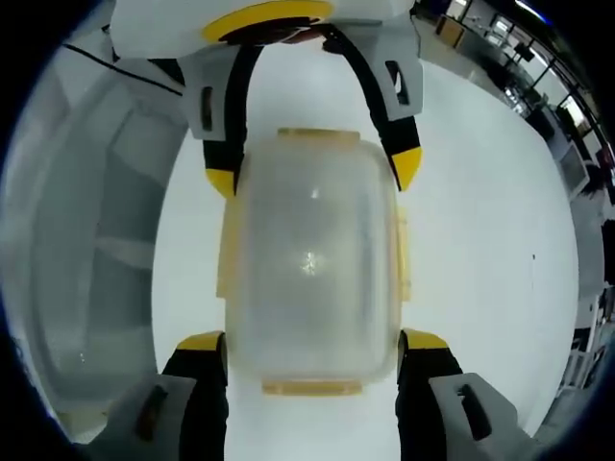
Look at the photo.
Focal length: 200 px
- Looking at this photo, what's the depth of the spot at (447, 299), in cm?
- 18.1 cm, roughly.
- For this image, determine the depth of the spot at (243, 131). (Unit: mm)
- 110 mm from the camera.
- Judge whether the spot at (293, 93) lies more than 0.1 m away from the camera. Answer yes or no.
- Yes.
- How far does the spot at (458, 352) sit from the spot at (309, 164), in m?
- Just about 0.265 m.
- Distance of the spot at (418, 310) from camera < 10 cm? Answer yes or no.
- No.
